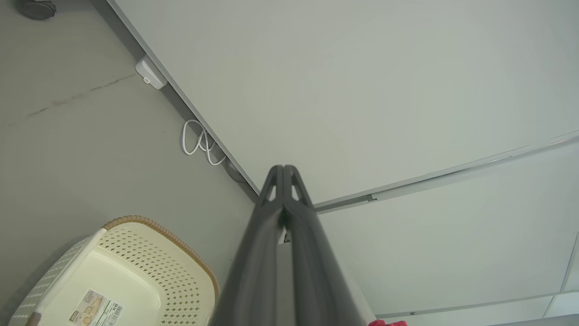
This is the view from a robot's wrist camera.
Guess how far the point at (406,95) is from the lens.
A) 22.0 centimeters B) 37.6 centimeters C) 64.1 centimeters
C
I'd like the distance from the camera to the point at (70,136).
A) 22.9 centimeters B) 44.7 centimeters
B
Does the gap between the lens and the point at (431,104) exceed 30 centimeters?
A) Yes B) No
A
For this image, determine the depth of the point at (449,288).
A) 236.3 centimeters B) 120.6 centimeters
B
Can you tell how much farther the camera is from the point at (392,312) than from the point at (254,156)?
A) 39.4 centimeters B) 62.9 centimeters
B
Measure the point at (449,288) to the point at (456,283), straight line.
A) 6.1 centimeters B) 1.5 centimeters C) 12.5 centimeters D) 3.0 centimeters
A
Can you tell how far the point at (456,283) is from the camera?
A) 117.3 centimeters B) 188.5 centimeters
A
